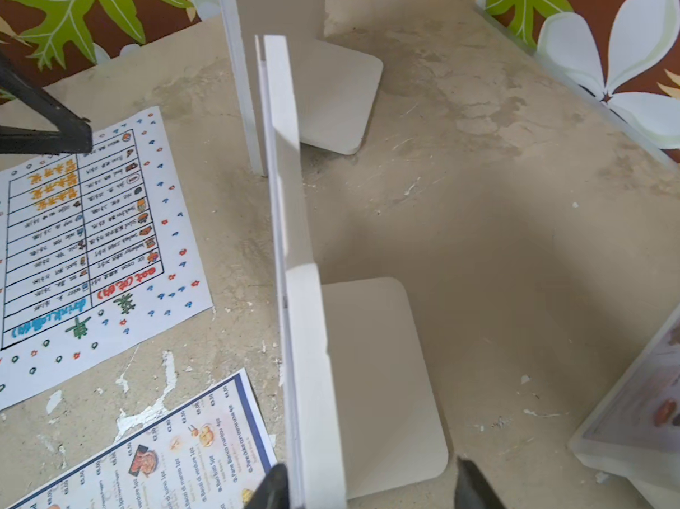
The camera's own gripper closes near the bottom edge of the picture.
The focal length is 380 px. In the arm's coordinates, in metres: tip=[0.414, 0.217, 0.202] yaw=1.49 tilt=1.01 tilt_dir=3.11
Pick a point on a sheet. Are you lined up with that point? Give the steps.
Sheet: pixel (94, 273)
Where the gripper would land, going straight down: (372, 483)
Gap right in the picture ~ -0.292 m
Gap up in the picture ~ 0.180 m
Picture right, in the arm's axes = (cos(yaw), sin(yaw)) = (cos(1.49), sin(1.49)) = (0.081, 0.997)
Picture up, in the arm's axes = (-sin(yaw), cos(yaw)) = (-0.997, 0.081)
Move = gap right * picture right + gap up * picture up = -0.292 * (0.081, 0.997) + 0.180 * (-0.997, 0.081) = (-0.203, -0.277) m
Goal = tip + move = (0.414, 0.217) + (-0.203, -0.277) = (0.211, -0.060) m
Length of the move = sqrt((-0.203)**2 + (-0.277)**2) = 0.343 m
Lined up (within 0.02 m)? 0.343 >= 0.02, so no
